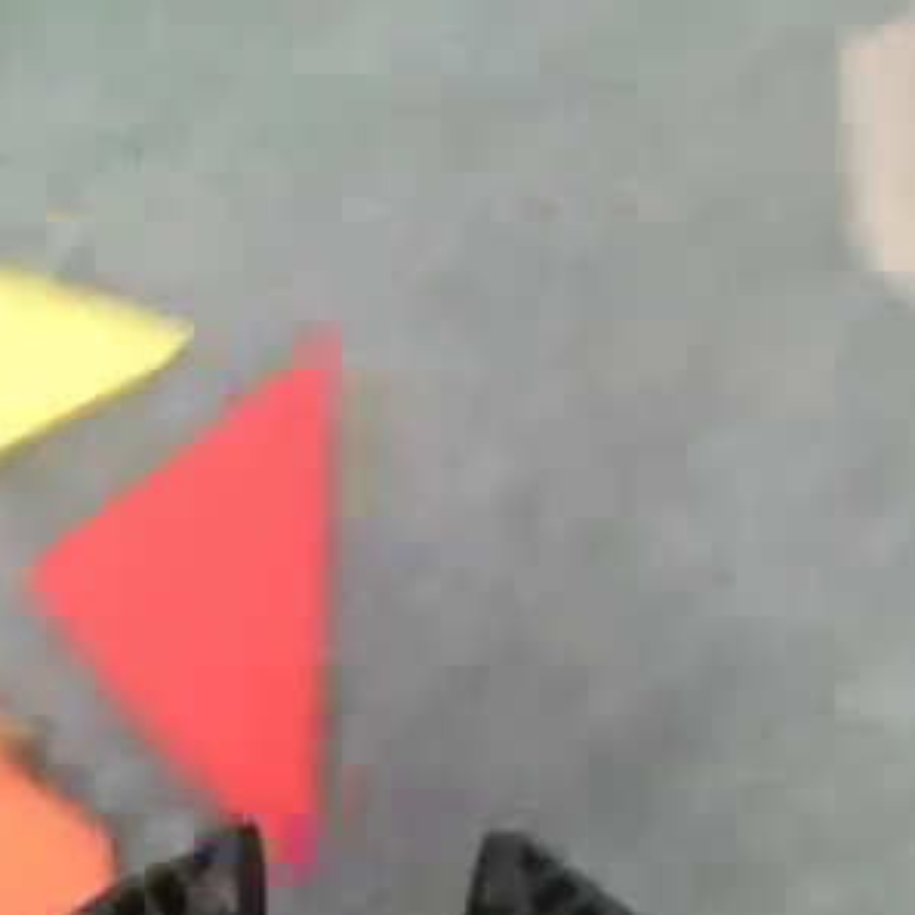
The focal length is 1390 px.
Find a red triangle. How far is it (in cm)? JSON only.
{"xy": [189, 593], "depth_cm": 23.2}
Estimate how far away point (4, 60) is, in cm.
24.1
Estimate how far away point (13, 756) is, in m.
0.218
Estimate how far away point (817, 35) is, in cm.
29.7
